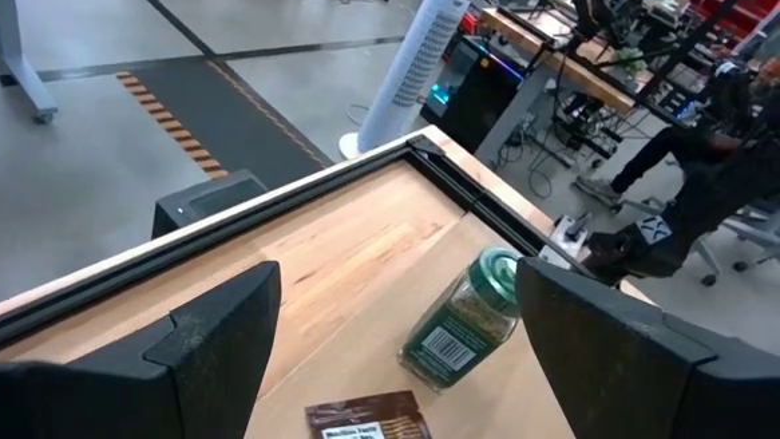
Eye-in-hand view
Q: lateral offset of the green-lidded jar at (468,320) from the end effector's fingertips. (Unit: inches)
The lateral move that lines the hand up with the green-lidded jar at (468,320) is 2.3 inches right.

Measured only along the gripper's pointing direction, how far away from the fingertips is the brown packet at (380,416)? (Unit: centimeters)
Looking down the gripper's axis, the fingertips are behind the brown packet at (380,416) by 11.6 centimeters.

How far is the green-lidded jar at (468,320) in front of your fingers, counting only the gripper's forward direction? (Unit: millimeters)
To be level with the green-lidded jar at (468,320), the gripper must still advance 126 millimeters.

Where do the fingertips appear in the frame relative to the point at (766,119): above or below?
In the frame, the fingertips are below the point at (766,119).

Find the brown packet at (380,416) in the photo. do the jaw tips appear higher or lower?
In the photo, the jaw tips appear higher than the brown packet at (380,416).

